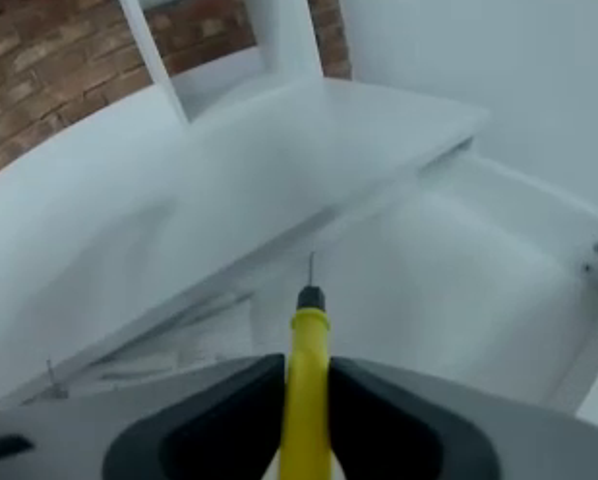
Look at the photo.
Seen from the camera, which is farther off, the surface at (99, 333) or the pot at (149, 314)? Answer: Not in this picture.
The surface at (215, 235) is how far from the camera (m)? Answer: 0.239
